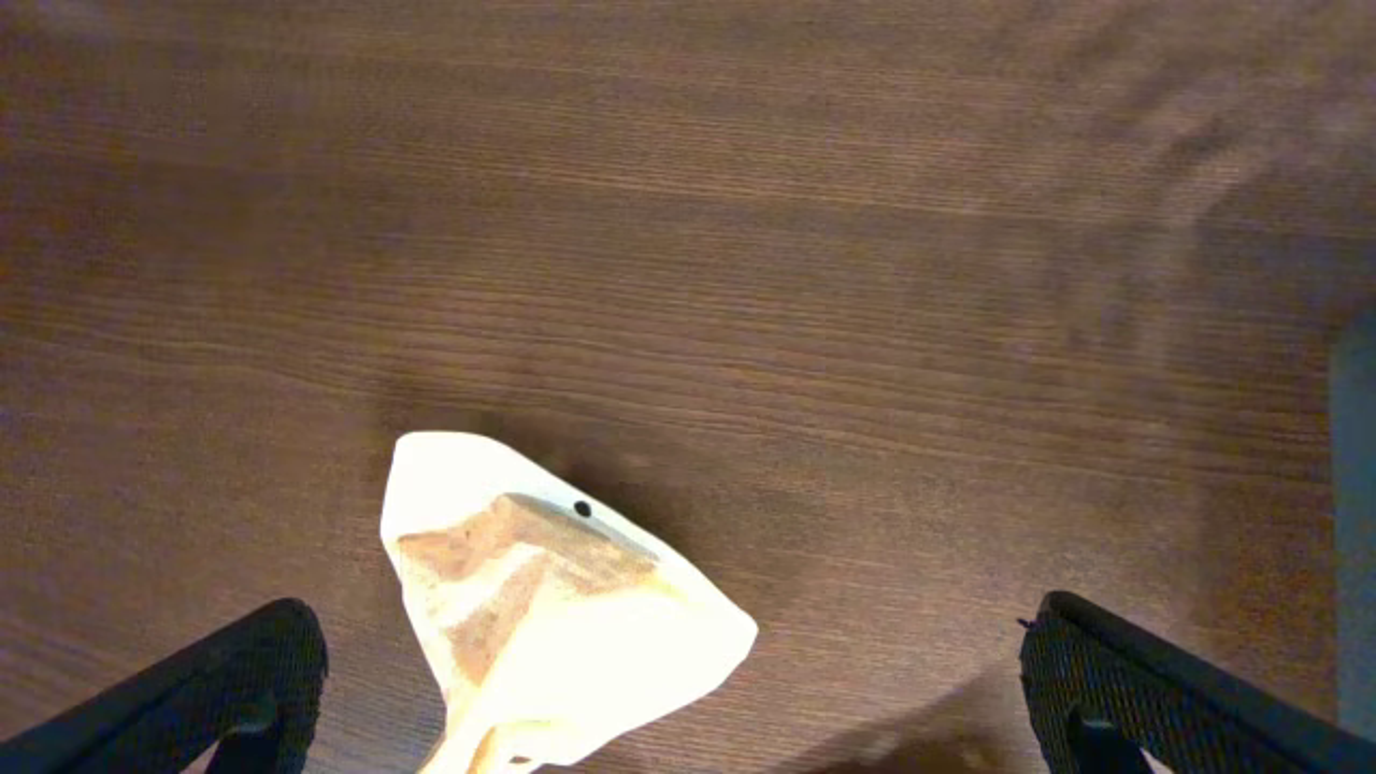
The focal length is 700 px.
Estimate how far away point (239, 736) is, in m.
0.081
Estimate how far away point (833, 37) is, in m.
0.322
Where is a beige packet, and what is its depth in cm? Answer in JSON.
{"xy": [581, 633], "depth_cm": 23.7}
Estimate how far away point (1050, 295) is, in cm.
28.6
